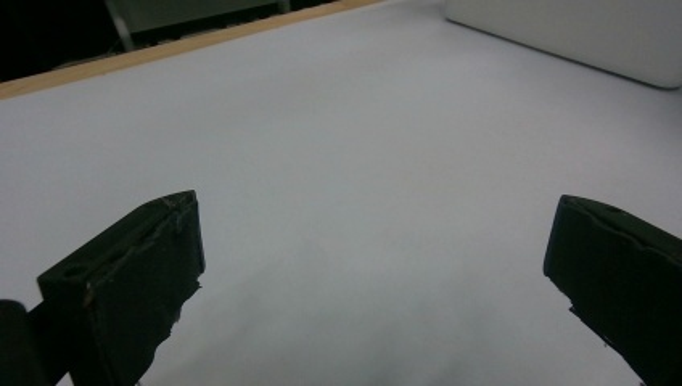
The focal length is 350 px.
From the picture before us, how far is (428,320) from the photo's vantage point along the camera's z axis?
164 mm

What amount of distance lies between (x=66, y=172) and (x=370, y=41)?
321mm

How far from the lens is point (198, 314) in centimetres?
16.6

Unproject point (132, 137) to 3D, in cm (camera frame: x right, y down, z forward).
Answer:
(-16.1, -4.3, 26.8)

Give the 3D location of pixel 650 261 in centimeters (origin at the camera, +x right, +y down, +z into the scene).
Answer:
(5.6, 1.2, 6.3)

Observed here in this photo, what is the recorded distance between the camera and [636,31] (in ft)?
1.00

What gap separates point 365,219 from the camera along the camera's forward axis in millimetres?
208

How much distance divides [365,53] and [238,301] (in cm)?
29.9

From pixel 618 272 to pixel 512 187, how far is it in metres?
0.17

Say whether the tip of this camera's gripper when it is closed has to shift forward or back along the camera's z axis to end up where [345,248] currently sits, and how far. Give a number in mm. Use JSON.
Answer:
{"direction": "forward", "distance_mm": 80}

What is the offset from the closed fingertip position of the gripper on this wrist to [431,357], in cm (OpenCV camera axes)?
(3.0, 6.5, 3.9)

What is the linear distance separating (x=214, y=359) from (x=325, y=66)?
0.29 metres

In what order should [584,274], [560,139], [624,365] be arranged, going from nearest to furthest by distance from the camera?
[584,274] < [624,365] < [560,139]

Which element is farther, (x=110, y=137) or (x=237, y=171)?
(x=110, y=137)

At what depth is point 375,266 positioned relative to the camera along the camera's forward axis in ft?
0.61

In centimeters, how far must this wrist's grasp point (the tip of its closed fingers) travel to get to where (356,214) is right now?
9.8

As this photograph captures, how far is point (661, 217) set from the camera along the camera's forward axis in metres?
0.21

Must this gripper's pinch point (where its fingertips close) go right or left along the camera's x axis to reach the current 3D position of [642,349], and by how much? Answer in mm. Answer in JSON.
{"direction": "right", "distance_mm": 47}

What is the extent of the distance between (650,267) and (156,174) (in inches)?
9.95

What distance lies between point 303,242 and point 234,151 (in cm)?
9.9

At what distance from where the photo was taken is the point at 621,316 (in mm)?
69

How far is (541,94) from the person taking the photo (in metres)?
0.31

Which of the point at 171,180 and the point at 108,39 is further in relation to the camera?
the point at 108,39

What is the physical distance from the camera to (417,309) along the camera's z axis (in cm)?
16.9

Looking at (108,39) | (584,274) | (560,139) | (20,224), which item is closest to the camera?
(584,274)

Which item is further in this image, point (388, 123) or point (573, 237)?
point (388, 123)

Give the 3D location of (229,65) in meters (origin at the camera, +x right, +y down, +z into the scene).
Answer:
(-0.115, -0.132, 0.359)
